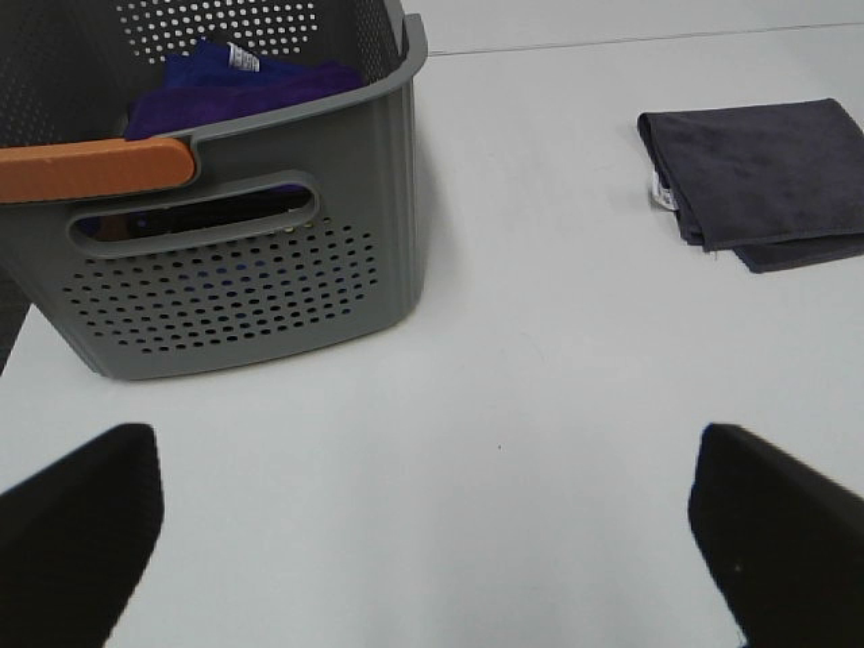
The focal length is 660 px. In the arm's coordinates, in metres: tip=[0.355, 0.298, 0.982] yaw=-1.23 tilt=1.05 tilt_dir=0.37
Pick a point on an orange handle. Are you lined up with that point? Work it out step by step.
Orange handle: pixel (95, 170)
Going straight down, the gripper lands: below the picture
Offset right in the picture ≈ -0.135 m
Offset up in the picture ≈ 0.157 m
Picture right, in the arm's axes = (cos(yaw), sin(yaw)) = (cos(-1.23), sin(-1.23)) = (0.334, -0.942)
Picture up, in the arm's axes = (-sin(yaw), cos(yaw)) = (0.942, 0.334)
Move = offset right × picture right + offset up × picture up = -0.135 × (0.334, -0.942) + 0.157 × (0.942, 0.334) = (0.103, 0.180) m
New position = tip + move = (0.355, 0.298) + (0.103, 0.180) = (0.458, 0.478) m
Length of the move = √(0.103² + 0.180²) = 0.207 m
Lined up (within 0.02 m)? 0.207 ≥ 0.02, so no
